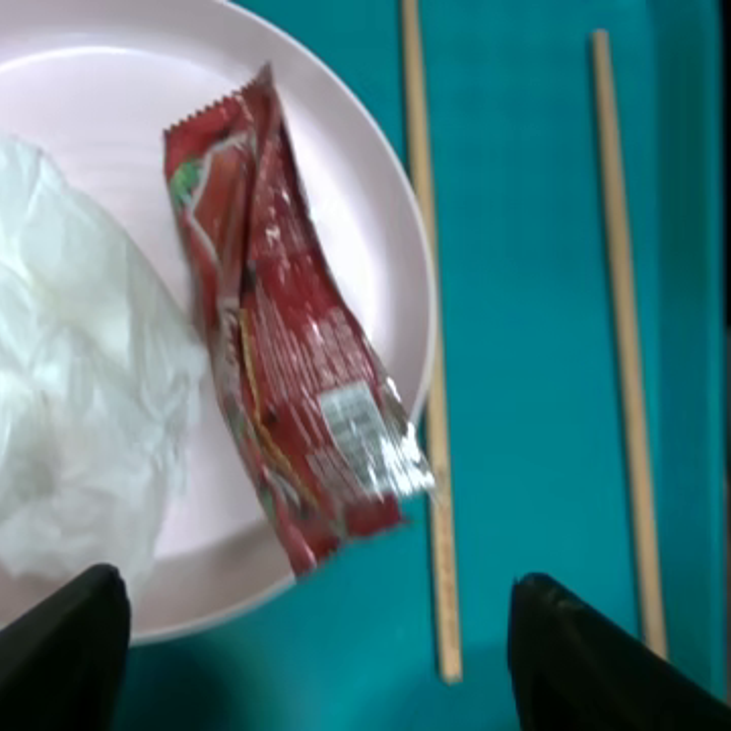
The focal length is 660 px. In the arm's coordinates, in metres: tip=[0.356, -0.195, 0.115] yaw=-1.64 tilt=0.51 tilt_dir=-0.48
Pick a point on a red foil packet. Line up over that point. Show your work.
Red foil packet: pixel (313, 413)
Where the gripper would land: (263, 517)
Error right in the picture ≈ 0.020 m
Error up in the picture ≈ 0.021 m
Picture right, in the arm's axes = (cos(yaw), sin(yaw)) = (cos(-1.64), sin(-1.64)) = (-0.069, -0.998)
Picture up, in the arm's axes = (-sin(yaw), cos(yaw)) = (0.998, -0.069)
Move = error right * picture right + error up * picture up = 0.020 * (-0.069, -0.998) + 0.021 * (0.998, -0.069) = (0.020, -0.021) m
New position = tip + move = (0.356, -0.195) + (0.020, -0.021) = (0.376, -0.216) m
Distance to move = sqrt(0.020^2 + (-0.021)^2) = 0.029 m
Already lined up (within 0.02 m)? 0.029 >= 0.02, so no
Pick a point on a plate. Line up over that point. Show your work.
Plate: pixel (80, 72)
Where the gripper would land: (263, 517)
Error right in the picture ≈ -0.048 m
Error up in the picture ≈ 0.120 m
Picture right, in the arm's axes = (cos(yaw), sin(yaw)) = (cos(-1.64), sin(-1.64)) = (-0.069, -0.998)
Picture up, in the arm's axes = (-sin(yaw), cos(yaw)) = (0.998, -0.069)
Move = error right * picture right + error up * picture up = -0.048 * (-0.069, -0.998) + 0.120 * (0.998, -0.069) = (0.123, 0.040) m
New position = tip + move = (0.356, -0.195) + (0.123, 0.040) = (0.479, -0.155) m
Distance to move = sqrt(0.123^2 + 0.040^2) = 0.129 m
Already lined up (within 0.02 m)? 0.129 >= 0.02, so no
